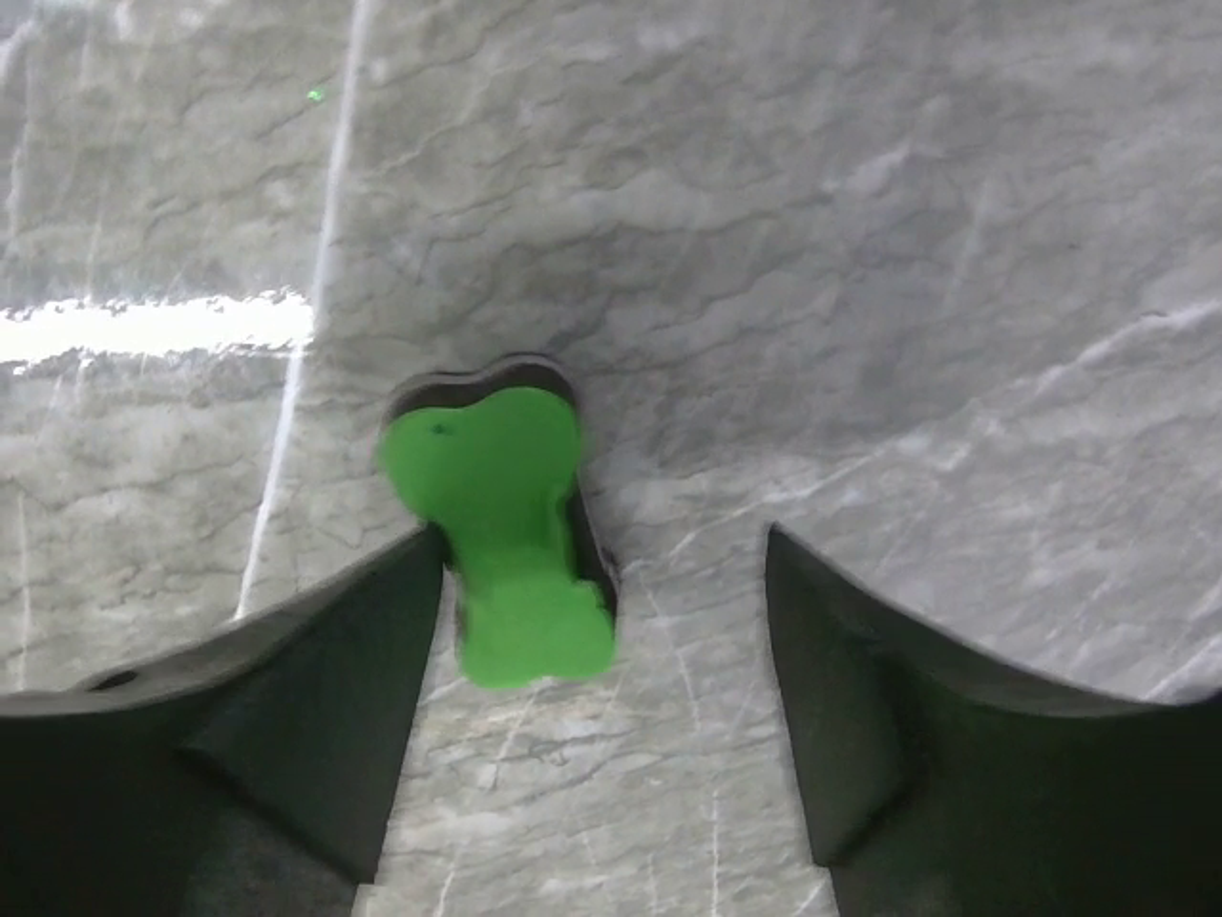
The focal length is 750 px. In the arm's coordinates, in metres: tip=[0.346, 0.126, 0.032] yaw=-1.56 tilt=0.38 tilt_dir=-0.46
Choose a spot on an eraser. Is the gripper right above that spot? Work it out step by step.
Eraser: pixel (501, 533)
Going straight down, the gripper lands at: (599, 548)
Offset right in the image ≈ -0.019 m
Offset up in the image ≈ 0.011 m
Image right, in the arm's axes = (cos(yaw), sin(yaw)) = (cos(-1.56), sin(-1.56)) = (0.011, -1.000)
Image up, in the arm's axes = (-sin(yaw), cos(yaw)) = (1.000, 0.011)
Move = offset right × image right + offset up × image up = -0.019 × (0.011, -1.000) + 0.011 × (1.000, 0.011) = (0.011, 0.019) m
New position = tip + move = (0.346, 0.126) + (0.011, 0.019) = (0.357, 0.145) m
Length of the move = √(0.011² + 0.019²) = 0.022 m
Lined up (within 0.02 m)? 0.022 ≥ 0.02, so no
